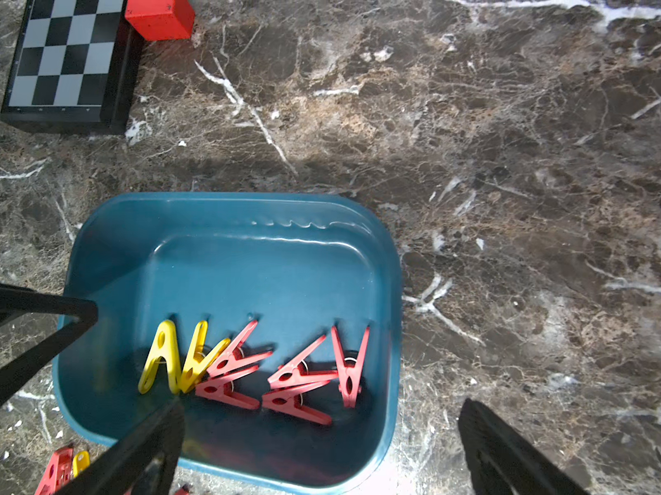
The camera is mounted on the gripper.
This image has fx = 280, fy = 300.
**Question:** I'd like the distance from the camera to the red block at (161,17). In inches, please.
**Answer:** 10.9

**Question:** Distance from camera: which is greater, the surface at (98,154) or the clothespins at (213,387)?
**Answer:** surface at (98,154)

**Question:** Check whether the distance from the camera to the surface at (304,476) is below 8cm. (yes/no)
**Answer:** No.

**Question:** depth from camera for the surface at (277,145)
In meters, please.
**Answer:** 0.263

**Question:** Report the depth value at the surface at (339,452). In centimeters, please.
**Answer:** 18.1

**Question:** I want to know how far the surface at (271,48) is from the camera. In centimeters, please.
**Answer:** 27.9

